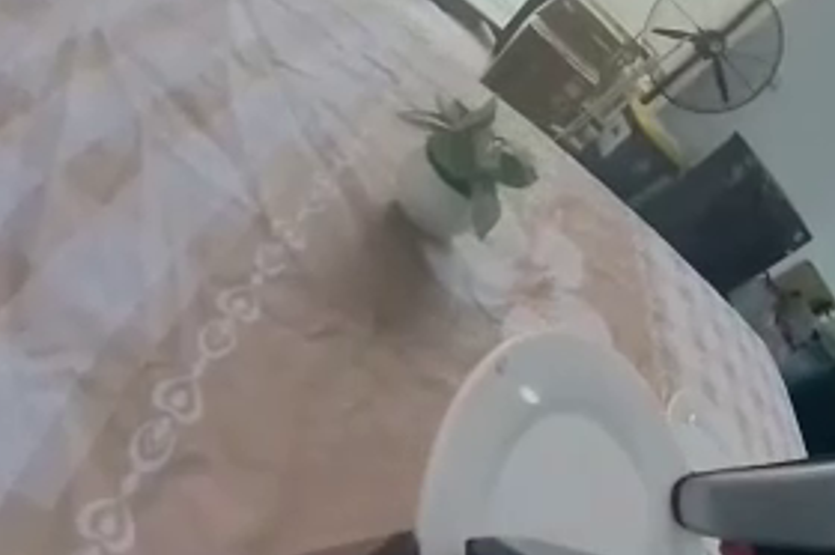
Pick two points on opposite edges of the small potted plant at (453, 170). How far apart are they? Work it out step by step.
Actual span ≈ 7.7 cm
Edges: (401, 170), (535, 170)
Apparent span = 535 - 401 = 134 px
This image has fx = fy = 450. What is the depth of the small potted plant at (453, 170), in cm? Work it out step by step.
Depth = focal length × actual span / apparent span = 450 × 7.7 / 134 = 25.9 cm
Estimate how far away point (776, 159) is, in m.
2.387
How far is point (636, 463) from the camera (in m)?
0.165
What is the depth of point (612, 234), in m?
0.461
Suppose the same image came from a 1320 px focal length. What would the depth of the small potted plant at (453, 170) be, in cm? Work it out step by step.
Depth = focal length × actual span / apparent span = 1320 × 7.7 / 134 = 75.9 cm
